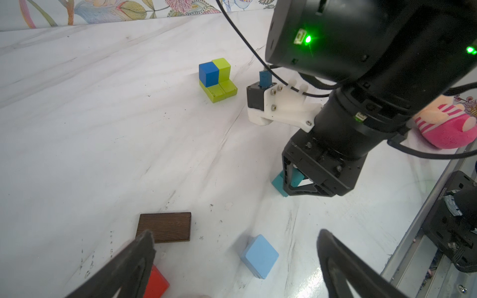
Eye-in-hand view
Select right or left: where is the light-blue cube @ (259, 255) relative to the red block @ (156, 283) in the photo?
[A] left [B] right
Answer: B
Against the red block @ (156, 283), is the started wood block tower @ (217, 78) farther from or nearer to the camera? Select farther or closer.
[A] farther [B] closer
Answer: A
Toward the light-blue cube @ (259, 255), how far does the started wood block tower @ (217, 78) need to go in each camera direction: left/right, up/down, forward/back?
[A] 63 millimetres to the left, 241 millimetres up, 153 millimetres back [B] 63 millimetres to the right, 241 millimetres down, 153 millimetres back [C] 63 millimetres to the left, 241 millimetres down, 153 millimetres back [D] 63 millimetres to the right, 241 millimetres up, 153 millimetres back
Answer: B
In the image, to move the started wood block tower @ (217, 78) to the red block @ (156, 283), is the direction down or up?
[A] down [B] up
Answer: A
